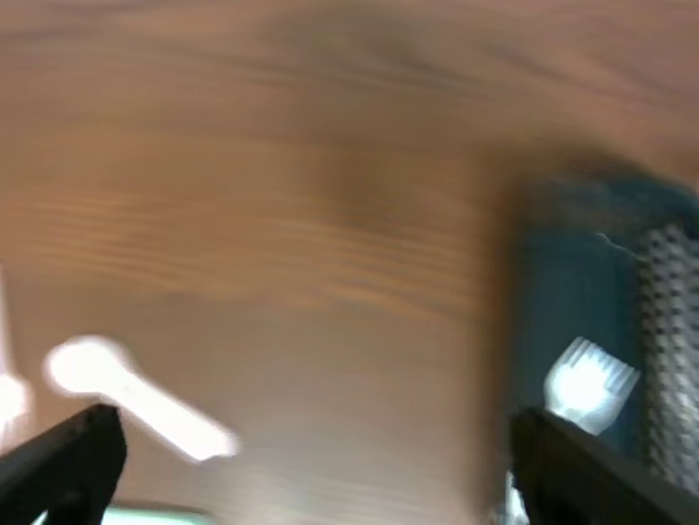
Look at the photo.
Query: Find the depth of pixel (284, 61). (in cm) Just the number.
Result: 43.1
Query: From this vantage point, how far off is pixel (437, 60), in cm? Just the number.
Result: 43.5
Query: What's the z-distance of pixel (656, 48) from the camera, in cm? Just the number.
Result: 44.2
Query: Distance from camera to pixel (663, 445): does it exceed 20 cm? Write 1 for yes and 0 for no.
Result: 1
